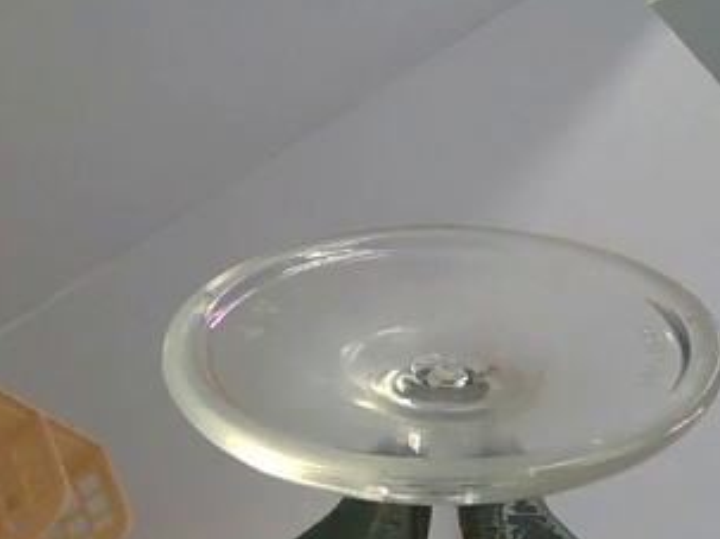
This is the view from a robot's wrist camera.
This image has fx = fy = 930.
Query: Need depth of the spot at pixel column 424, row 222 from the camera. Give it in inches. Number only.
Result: 34.7
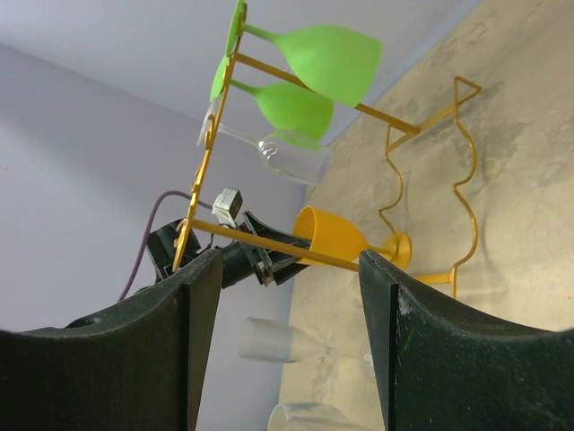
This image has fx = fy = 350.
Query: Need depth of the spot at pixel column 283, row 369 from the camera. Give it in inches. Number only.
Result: 32.4
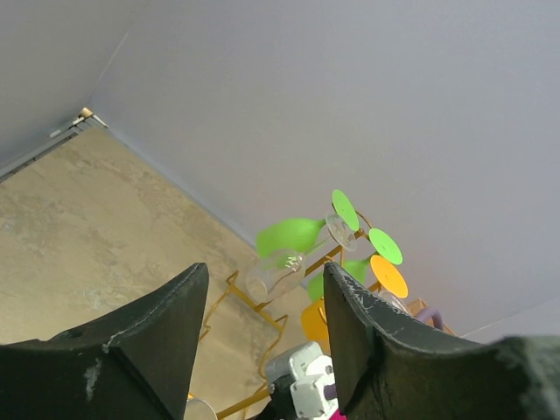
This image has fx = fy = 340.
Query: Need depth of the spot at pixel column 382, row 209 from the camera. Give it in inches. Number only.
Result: 32.5
